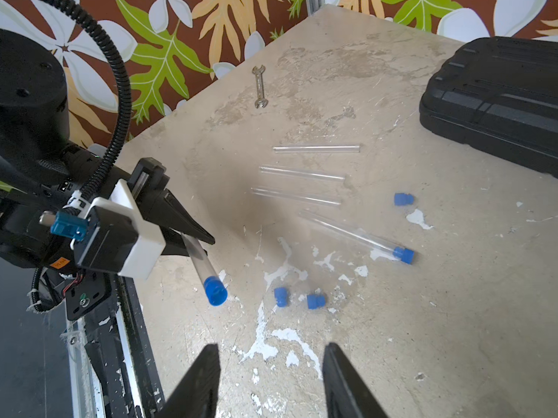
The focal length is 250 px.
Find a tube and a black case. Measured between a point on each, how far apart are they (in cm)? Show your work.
Tube: pixel (264, 192), depth: about 42.4 cm
Black case: pixel (533, 100), depth: about 28.8 cm
Gap in the image plane: about 32.0 cm
Depth gap = 42.4 - 28.8 = 13.6 cm
Straight-line distance = sqrt(gap in the image plane^2 + depth gap^2) = sqrt(32.0^2 + 13.6^2) = 34.8 cm
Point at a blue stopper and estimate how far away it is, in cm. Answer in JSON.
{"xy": [216, 291], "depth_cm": 21.0}
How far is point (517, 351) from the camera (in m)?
0.238
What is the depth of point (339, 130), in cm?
44.3
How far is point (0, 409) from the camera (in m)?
0.356
